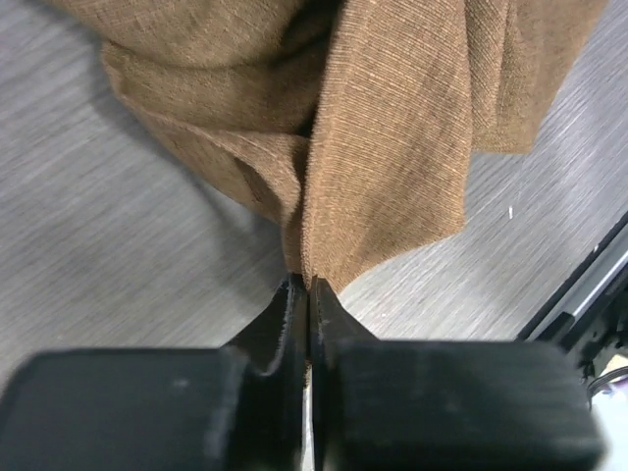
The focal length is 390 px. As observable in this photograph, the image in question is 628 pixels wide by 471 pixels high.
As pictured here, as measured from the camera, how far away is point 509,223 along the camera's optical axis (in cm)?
24.6

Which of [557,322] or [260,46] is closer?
[260,46]

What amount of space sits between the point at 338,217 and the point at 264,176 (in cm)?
3.8

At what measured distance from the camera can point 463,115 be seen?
0.134m

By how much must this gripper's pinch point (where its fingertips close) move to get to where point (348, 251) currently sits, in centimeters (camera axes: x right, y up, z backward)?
(1.7, 1.2, -1.1)

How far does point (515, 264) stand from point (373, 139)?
0.588 feet

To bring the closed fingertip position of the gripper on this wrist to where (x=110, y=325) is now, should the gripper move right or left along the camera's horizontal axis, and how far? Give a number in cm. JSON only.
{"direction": "left", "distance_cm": 7.1}

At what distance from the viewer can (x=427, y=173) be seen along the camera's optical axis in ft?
0.463

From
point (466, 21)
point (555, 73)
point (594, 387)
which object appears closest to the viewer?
point (466, 21)

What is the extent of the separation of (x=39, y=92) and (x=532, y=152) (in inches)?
9.97

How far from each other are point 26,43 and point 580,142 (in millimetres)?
311

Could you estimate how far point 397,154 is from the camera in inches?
5.47

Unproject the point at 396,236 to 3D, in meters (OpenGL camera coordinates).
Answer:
(0.033, 0.000, -0.156)

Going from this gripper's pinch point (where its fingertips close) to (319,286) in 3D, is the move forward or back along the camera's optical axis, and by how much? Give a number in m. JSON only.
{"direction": "back", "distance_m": 0.021}

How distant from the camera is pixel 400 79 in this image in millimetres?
125

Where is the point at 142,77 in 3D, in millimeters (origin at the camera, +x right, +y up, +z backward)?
(-56, 52, -123)

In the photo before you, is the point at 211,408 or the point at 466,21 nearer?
the point at 211,408

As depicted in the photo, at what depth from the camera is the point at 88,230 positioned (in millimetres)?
128

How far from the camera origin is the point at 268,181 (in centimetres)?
11.8

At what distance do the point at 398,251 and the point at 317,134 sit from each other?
6.6 centimetres

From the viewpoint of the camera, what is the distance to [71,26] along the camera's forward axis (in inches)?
4.47

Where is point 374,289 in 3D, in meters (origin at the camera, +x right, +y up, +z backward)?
(0.031, -0.027, -0.200)

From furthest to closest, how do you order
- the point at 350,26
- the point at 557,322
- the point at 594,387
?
the point at 594,387 → the point at 557,322 → the point at 350,26

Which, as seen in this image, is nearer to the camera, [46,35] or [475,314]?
[46,35]

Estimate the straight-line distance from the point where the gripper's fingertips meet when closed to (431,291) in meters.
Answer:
0.102

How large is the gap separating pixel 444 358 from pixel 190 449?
2.2cm

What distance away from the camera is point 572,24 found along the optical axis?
209 millimetres
